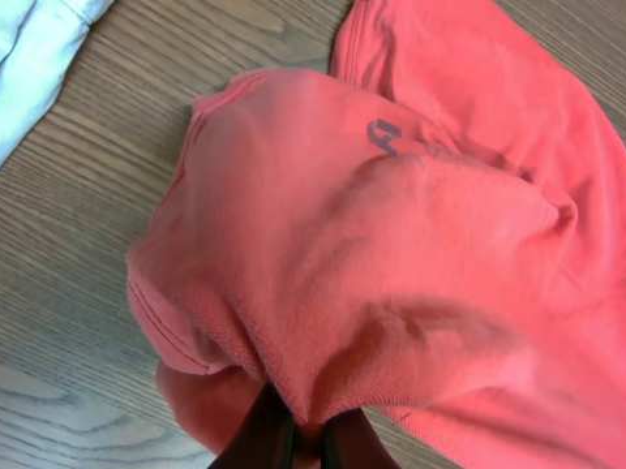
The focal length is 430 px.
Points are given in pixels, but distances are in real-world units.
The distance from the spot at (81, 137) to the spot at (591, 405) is 42.7cm.
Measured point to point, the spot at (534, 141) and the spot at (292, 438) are 32.7cm apart.
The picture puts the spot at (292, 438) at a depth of 7.1cm.
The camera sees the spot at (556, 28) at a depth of 33.7cm.
